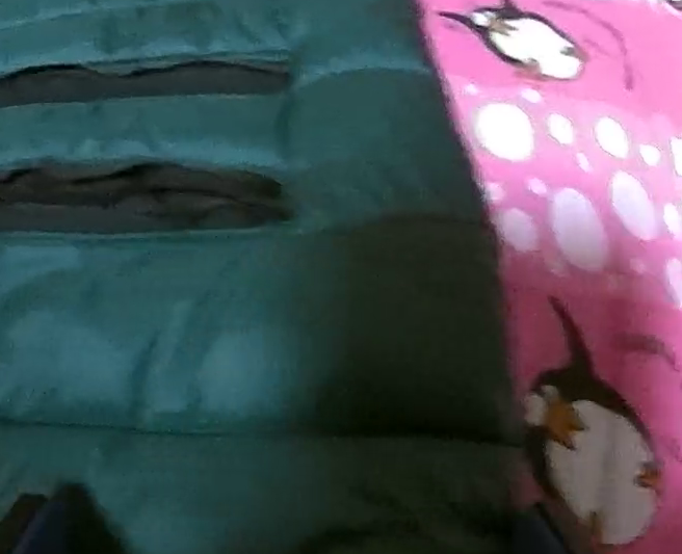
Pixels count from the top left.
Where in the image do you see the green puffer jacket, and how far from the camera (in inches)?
128,286, 5.0 inches
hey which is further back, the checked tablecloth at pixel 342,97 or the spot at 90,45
no checked tablecloth in this image
